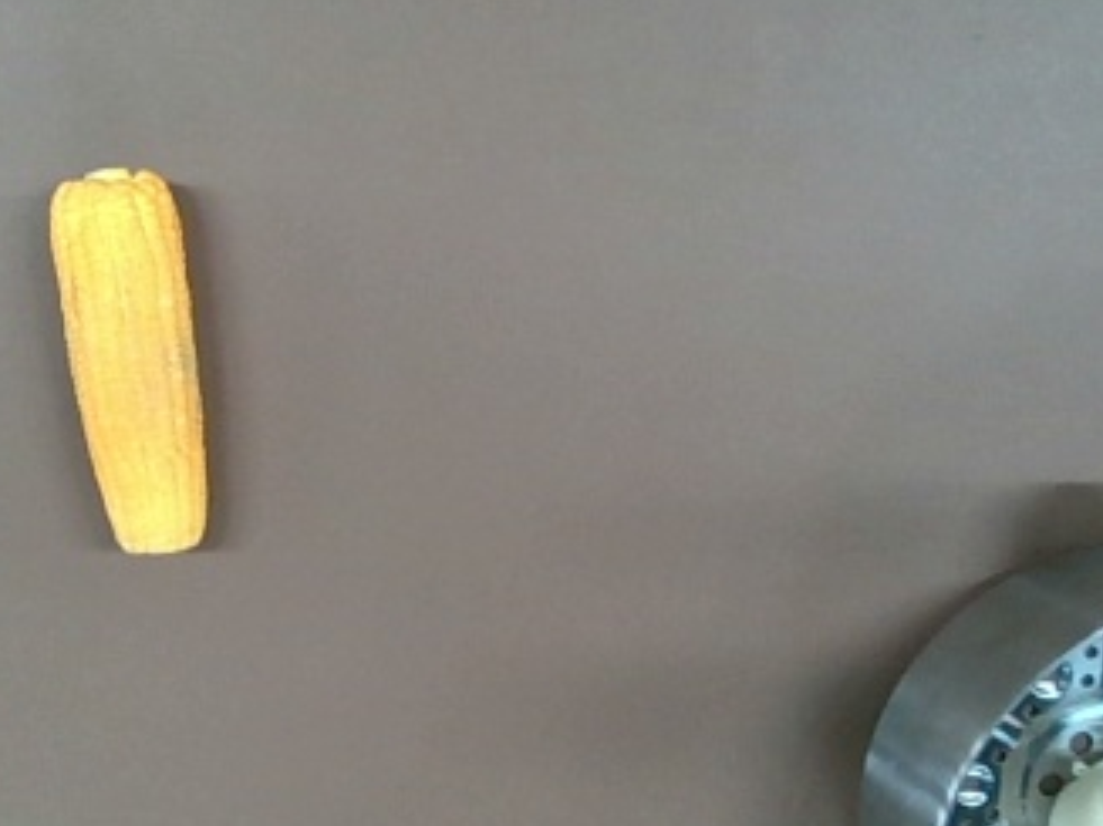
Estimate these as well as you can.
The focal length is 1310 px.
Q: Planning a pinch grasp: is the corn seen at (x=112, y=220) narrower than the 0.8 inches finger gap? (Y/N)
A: N
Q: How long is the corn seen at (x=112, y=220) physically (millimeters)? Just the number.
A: 154
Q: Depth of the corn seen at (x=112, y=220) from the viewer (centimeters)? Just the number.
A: 50
